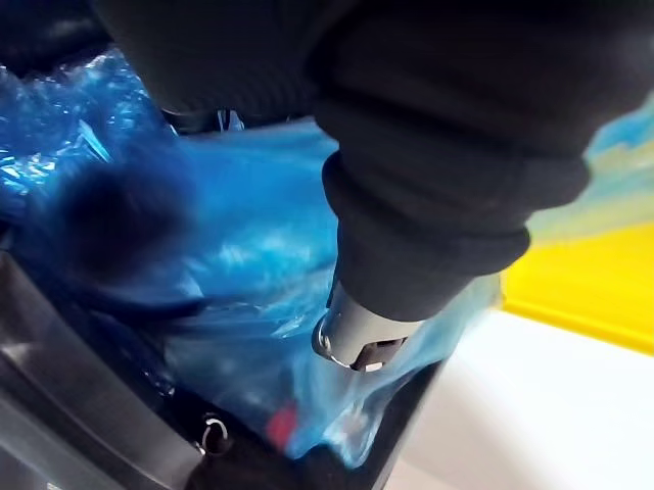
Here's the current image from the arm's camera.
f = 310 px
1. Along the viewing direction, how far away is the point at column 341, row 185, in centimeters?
Roughly 6.9 centimeters.
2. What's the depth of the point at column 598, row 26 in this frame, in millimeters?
Its depth is about 41 millimeters.
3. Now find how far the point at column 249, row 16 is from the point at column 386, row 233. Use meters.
Roughly 0.047 meters in a straight line.
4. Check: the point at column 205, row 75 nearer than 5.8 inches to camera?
yes
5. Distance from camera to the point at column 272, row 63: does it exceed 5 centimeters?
yes
